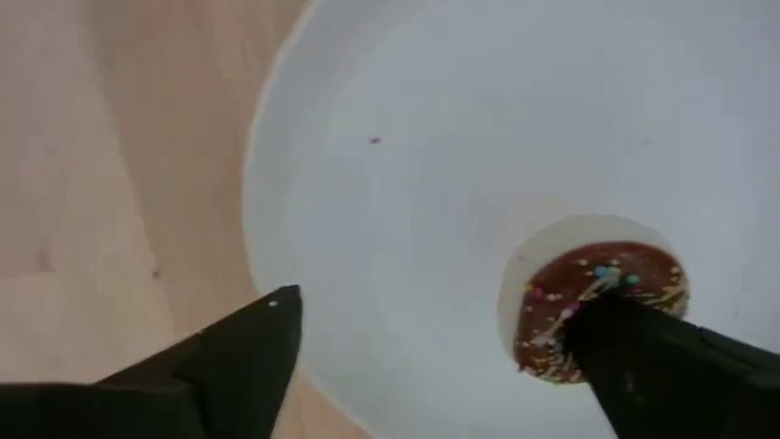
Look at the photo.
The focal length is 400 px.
**Question:** How far is the white plate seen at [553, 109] beyond where the jaws currently end, along the gripper axis? A rough figure will do.
**Answer:** 34 mm

**Question:** can u tell if the brown mini donut is left or right of gripper
**Answer:** right

**Question:** Which way, up or down in its own camera frame, should the end effector shift to point directly at the white plate?
**Answer:** up

